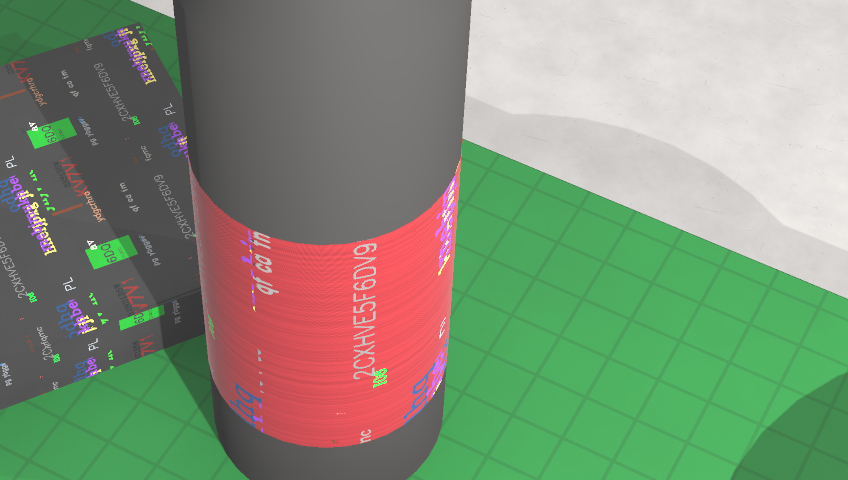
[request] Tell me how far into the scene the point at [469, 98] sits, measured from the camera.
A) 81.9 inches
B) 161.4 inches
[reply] A
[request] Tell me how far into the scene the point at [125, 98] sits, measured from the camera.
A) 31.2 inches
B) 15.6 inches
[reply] A
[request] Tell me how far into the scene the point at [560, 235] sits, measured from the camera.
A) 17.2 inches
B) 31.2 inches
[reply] B
